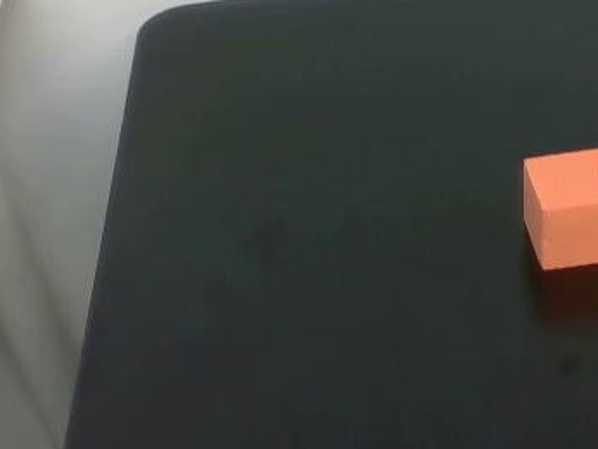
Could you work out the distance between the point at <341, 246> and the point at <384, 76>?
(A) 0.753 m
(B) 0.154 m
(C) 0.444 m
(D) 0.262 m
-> (B) 0.154 m
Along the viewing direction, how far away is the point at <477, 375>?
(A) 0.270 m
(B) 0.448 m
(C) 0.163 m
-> (B) 0.448 m
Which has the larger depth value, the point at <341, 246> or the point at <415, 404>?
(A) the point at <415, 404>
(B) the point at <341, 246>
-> (B) the point at <341, 246>
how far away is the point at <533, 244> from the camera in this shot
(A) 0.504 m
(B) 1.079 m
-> (A) 0.504 m
